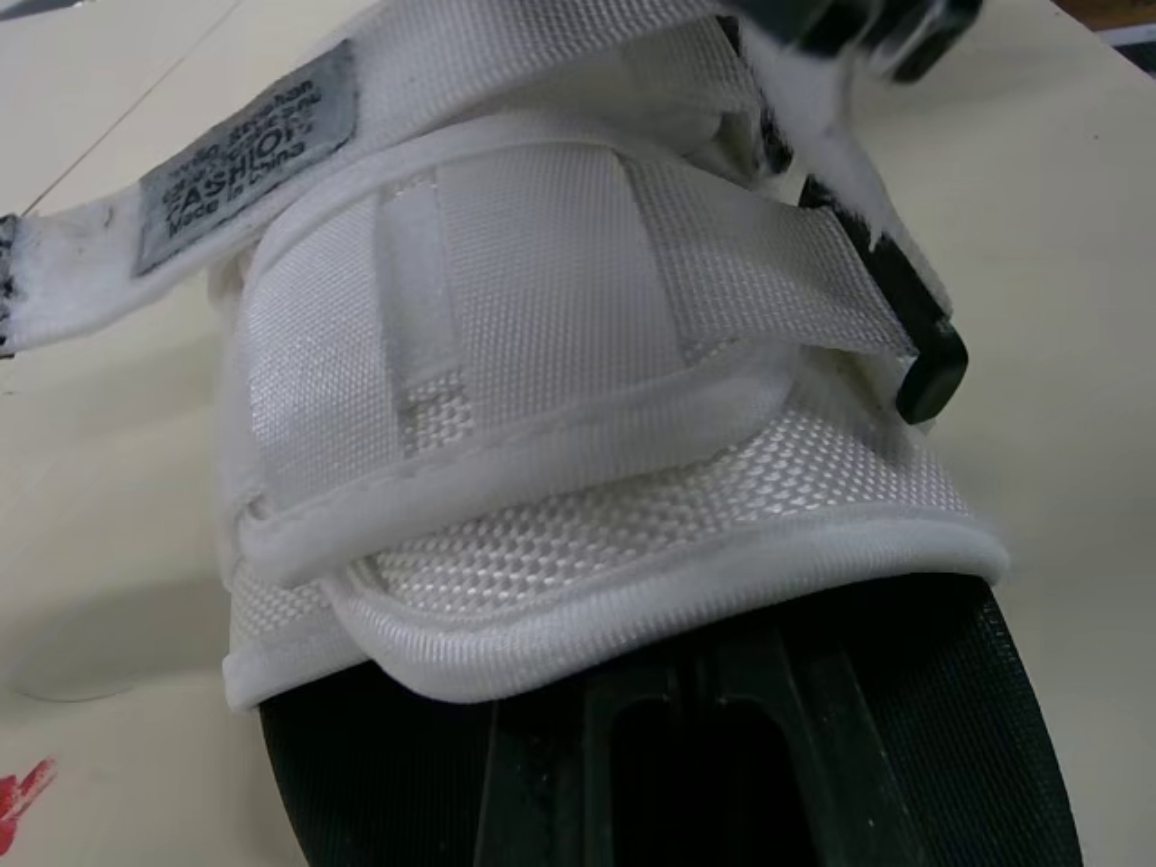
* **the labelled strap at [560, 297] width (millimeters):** 19
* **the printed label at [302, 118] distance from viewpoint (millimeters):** 84
